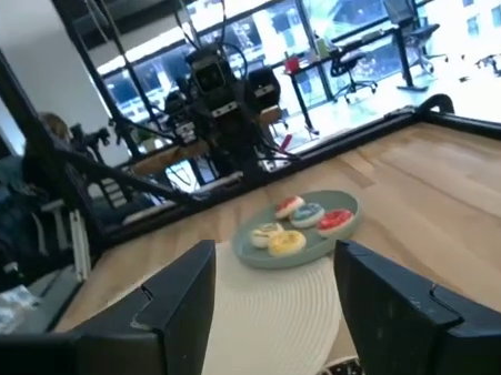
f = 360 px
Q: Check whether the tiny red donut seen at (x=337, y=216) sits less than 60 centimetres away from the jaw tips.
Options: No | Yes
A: Yes
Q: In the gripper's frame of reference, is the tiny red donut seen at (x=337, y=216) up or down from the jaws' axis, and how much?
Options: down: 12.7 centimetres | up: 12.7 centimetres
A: down: 12.7 centimetres
